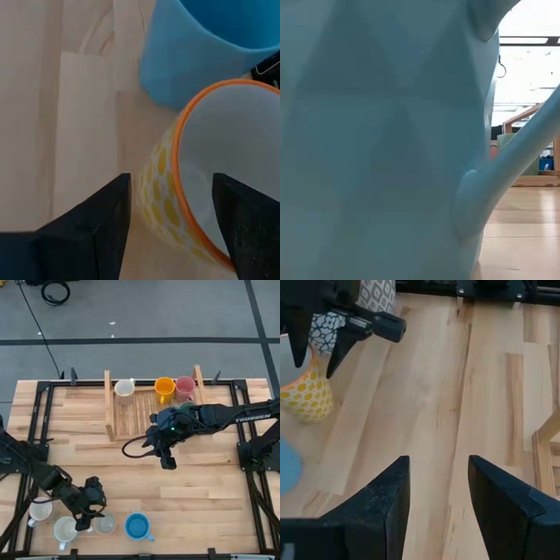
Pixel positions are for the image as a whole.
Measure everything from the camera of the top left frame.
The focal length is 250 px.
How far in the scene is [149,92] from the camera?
227 mm

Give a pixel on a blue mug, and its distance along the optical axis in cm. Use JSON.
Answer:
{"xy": [212, 39], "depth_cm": 14.3}

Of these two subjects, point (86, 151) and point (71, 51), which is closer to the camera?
point (86, 151)

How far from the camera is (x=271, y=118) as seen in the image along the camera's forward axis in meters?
0.132

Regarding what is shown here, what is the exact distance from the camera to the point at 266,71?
24.7 cm

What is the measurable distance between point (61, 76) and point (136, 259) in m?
0.157

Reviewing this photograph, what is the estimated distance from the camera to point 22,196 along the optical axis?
0.176 metres

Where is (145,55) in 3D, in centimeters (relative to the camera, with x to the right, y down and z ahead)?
(0.4, -7.0, 21.0)

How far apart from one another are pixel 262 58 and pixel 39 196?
173 millimetres

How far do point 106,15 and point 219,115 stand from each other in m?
0.167

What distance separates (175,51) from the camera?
6.66 inches

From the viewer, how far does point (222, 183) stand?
0.300ft

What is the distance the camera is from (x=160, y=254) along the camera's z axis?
0.635ft

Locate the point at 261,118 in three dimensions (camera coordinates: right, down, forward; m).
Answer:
(0.067, -0.012, 0.135)

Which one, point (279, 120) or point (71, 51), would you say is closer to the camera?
point (279, 120)

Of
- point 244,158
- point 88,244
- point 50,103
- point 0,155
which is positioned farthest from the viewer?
point 50,103

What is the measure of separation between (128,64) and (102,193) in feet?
0.565

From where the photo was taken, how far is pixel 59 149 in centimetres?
19.3
